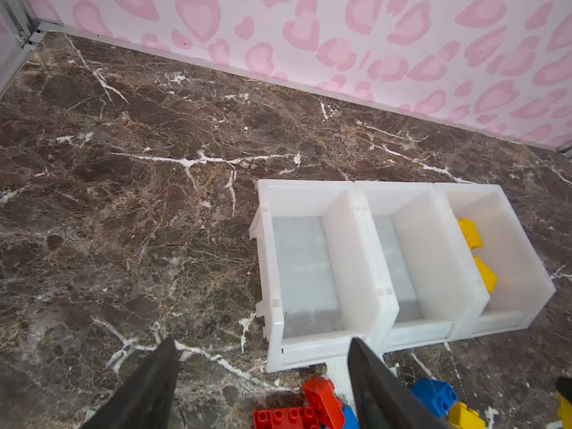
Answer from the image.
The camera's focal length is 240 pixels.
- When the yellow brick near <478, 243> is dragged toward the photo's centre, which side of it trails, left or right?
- Right.
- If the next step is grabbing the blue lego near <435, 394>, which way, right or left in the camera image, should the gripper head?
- Right.
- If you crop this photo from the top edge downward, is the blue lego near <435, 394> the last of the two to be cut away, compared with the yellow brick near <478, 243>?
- Yes.
